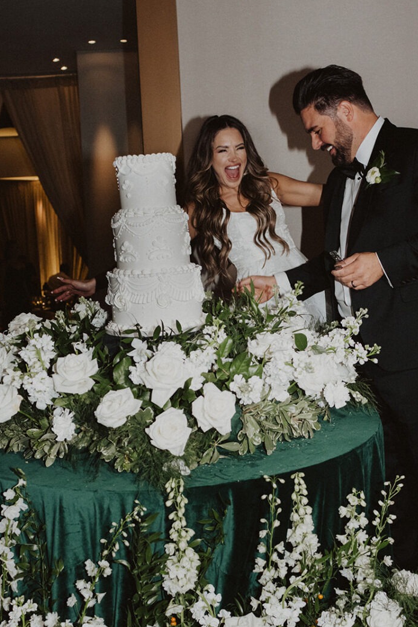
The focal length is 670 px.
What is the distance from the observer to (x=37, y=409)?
2.00 metres

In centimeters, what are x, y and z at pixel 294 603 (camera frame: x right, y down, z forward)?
(23, 77, 176)

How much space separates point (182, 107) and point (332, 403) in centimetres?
337

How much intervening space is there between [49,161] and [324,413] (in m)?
3.63

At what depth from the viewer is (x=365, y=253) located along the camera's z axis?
2329mm

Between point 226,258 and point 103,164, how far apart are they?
1.80 meters

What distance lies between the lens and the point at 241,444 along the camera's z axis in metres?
1.89

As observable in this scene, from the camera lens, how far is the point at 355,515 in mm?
1844

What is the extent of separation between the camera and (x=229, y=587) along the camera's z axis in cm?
186

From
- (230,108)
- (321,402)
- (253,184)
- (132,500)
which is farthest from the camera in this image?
(230,108)

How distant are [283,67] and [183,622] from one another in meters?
3.99

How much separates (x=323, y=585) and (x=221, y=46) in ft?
12.9

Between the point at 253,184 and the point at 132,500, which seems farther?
the point at 253,184

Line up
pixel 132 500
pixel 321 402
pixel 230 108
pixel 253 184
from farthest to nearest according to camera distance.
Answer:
1. pixel 230 108
2. pixel 253 184
3. pixel 321 402
4. pixel 132 500

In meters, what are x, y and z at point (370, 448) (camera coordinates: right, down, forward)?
(0.50, 0.42, 2.04)

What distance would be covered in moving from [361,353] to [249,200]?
1901mm

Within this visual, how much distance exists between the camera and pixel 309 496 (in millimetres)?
1864

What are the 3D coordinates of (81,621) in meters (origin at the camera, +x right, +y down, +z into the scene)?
(-0.33, 0.80, 1.72)

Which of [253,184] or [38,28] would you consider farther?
[38,28]

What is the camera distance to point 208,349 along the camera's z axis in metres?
1.87

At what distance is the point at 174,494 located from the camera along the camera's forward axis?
1.69 meters

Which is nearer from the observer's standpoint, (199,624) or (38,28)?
(199,624)

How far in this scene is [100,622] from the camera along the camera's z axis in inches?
65.5
